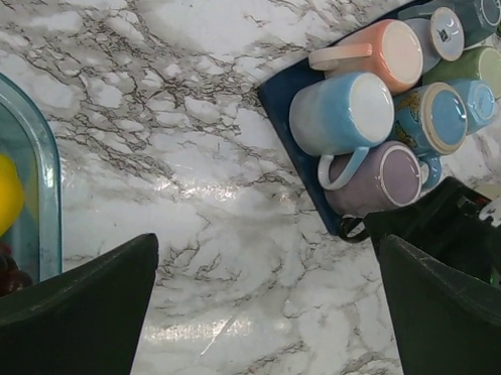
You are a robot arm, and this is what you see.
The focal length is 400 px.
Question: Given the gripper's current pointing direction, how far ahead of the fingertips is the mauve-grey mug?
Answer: Close to 8.1 in.

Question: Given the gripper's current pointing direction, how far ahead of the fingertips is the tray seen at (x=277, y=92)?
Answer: Close to 11.9 in.

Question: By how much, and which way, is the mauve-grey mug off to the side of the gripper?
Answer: About 4.7 in to the right.

